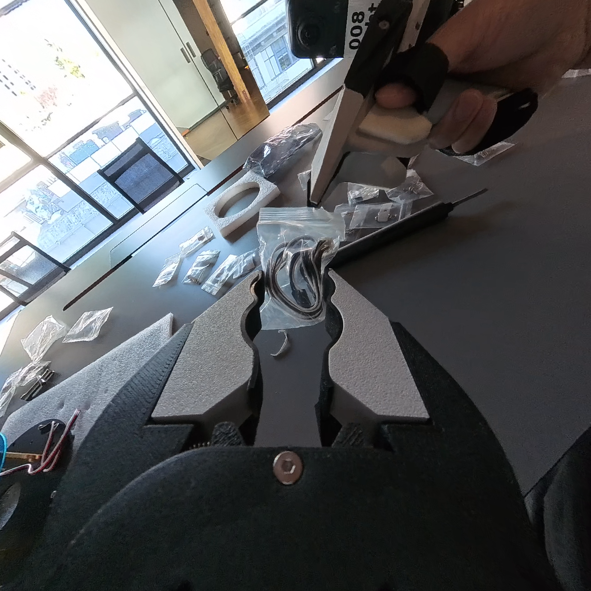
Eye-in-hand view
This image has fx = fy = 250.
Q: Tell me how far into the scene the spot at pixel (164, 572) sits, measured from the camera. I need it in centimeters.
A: It's roughly 3.8 cm from the lens.
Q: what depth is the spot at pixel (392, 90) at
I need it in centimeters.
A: Roughly 14.7 cm.
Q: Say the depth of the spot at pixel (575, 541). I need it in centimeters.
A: Depth: 11.0 cm.
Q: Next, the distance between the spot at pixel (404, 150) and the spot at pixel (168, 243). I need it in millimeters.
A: It's about 437 mm.
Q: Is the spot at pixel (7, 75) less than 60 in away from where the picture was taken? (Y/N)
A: N
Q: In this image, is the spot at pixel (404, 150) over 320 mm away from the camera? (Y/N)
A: N
